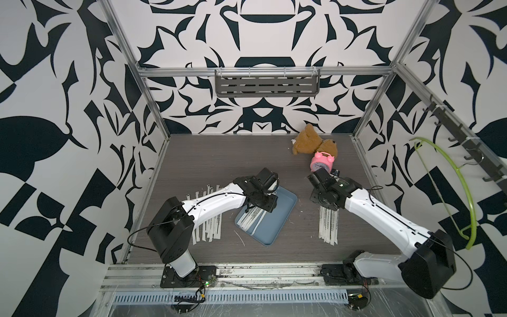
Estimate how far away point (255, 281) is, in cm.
74.7
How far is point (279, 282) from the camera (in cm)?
74.7
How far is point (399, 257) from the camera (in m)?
0.522
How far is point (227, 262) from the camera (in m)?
0.789
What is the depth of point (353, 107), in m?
1.127
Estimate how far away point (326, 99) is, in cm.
109.2
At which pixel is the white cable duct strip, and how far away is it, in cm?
(328, 295), 72.1 cm
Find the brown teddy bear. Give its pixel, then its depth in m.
(308, 141), 1.076 m
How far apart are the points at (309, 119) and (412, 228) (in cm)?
84.1
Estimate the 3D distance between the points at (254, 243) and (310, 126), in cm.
66.8
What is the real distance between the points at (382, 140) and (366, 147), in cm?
15.3
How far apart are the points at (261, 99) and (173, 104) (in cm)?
48.7
